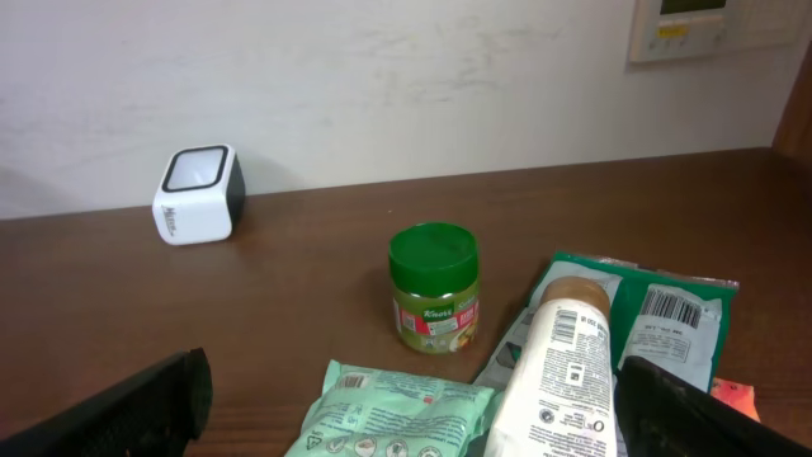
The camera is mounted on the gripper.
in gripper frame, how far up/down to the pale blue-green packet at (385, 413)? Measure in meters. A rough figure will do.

down 0.13

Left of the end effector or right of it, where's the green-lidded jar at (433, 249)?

right

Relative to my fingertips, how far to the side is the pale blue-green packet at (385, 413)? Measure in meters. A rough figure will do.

left 0.01

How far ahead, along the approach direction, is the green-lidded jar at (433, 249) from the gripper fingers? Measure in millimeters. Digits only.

190

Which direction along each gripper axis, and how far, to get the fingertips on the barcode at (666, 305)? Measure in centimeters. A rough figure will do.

right 19 / down 11 / forward 18

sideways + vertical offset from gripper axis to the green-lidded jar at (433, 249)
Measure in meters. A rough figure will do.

right 0.02 / down 0.07

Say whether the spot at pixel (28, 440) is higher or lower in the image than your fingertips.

lower

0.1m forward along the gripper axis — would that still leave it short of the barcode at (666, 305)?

yes

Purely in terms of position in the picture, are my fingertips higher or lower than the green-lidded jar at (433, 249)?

lower

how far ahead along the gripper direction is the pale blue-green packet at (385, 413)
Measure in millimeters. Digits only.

103

